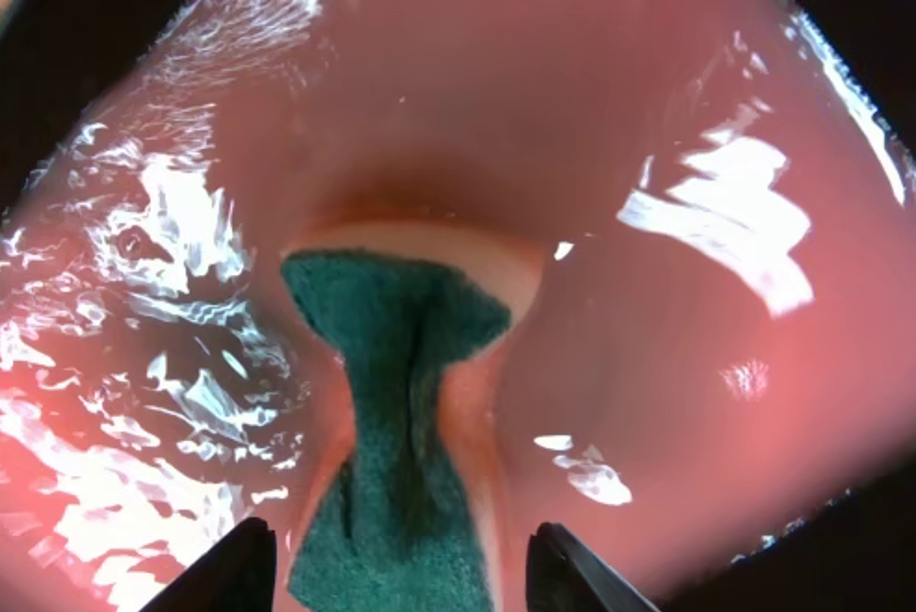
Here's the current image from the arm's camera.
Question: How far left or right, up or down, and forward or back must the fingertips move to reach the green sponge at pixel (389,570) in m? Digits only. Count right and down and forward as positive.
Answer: (-0.002, +0.029, +0.023)

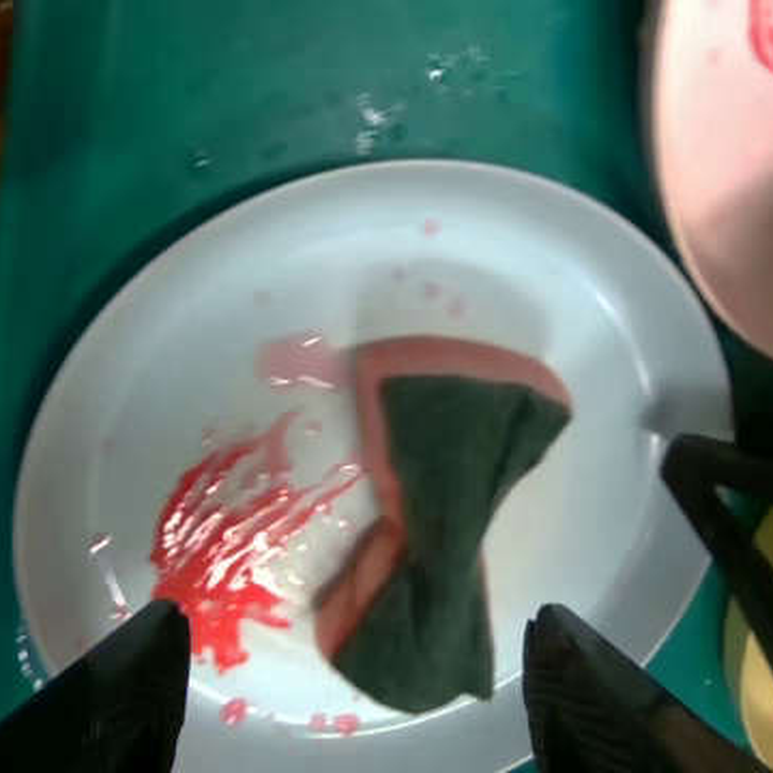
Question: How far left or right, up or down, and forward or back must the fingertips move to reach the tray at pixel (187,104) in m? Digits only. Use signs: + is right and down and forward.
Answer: (-0.036, -0.061, +0.091)

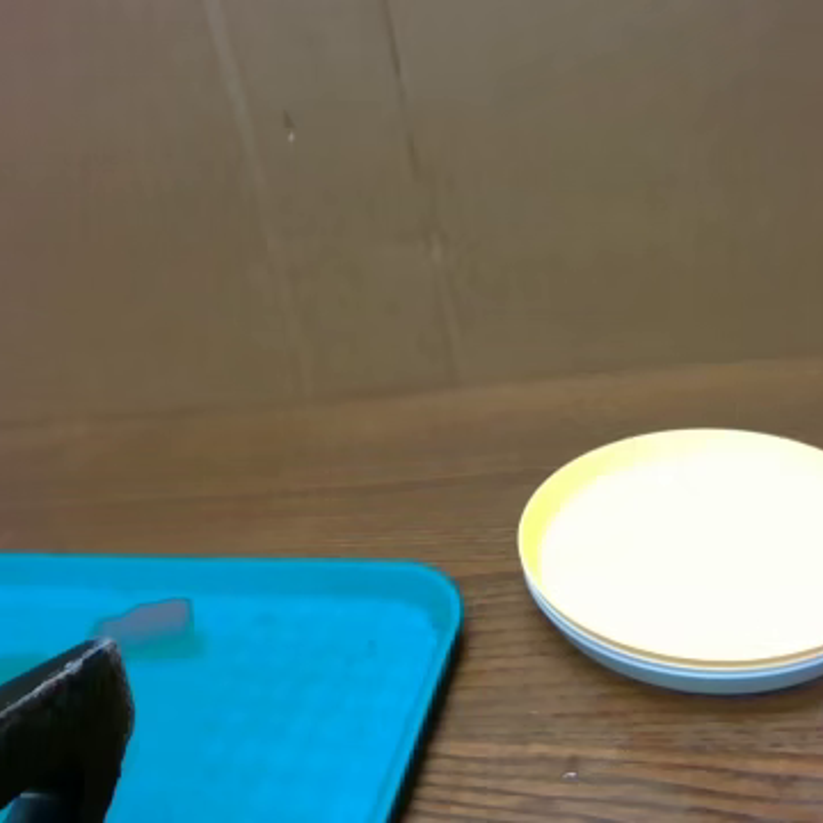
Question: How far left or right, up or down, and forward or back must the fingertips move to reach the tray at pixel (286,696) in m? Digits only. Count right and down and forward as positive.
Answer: (-0.093, +0.199, +0.190)

